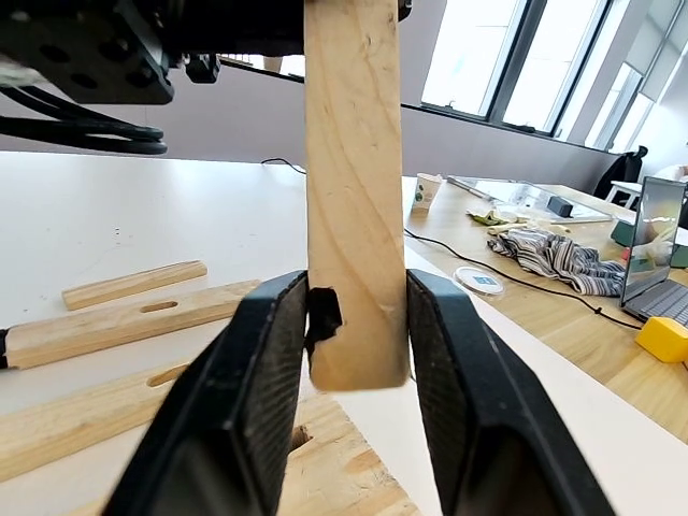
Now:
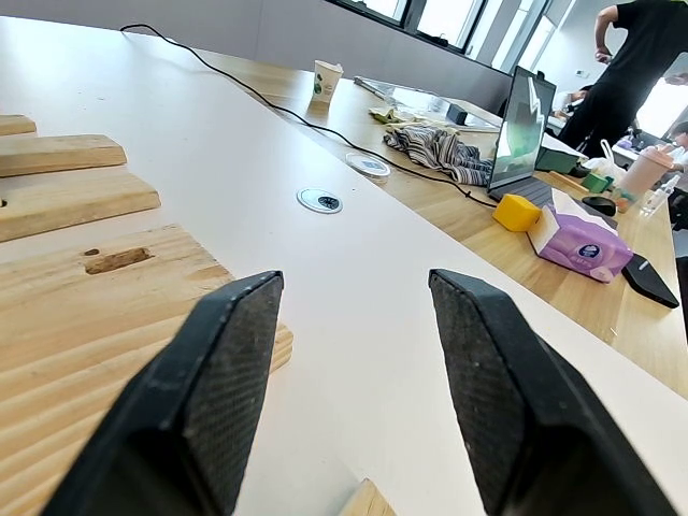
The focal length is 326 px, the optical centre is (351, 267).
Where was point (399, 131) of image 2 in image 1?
[505, 237]
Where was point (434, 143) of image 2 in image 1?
[547, 249]
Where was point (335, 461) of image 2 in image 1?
out of view
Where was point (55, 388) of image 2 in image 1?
out of view
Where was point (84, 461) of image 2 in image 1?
on the gripper
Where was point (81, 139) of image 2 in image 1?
[241, 286]
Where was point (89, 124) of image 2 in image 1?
[242, 263]
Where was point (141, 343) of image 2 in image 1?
out of view
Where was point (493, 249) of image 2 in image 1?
[649, 392]
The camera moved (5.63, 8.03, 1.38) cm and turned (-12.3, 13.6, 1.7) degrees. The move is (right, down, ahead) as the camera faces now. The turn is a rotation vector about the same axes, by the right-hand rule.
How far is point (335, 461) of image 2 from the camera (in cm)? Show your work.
Same point in image 1: out of view, so can't triangulate
Estimated depth ≈ 19.0 cm
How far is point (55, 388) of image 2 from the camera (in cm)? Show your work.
Same point in image 1: out of view, so can't triangulate
Estimated depth ≈ 14.9 cm
